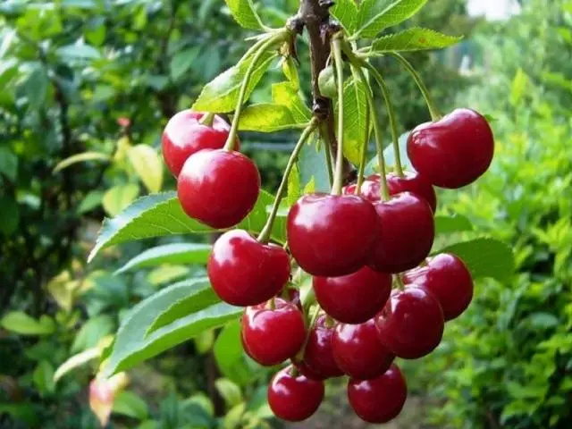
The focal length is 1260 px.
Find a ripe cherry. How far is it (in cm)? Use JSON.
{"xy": [332, 233], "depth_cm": 27.8}
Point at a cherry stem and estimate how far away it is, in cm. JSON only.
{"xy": [340, 115], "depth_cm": 29.0}
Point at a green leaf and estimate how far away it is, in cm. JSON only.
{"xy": [172, 221], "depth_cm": 34.0}
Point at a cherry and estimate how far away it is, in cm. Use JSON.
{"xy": [452, 148], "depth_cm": 30.4}
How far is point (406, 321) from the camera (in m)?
0.304
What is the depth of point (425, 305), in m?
0.309
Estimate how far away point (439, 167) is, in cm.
30.5
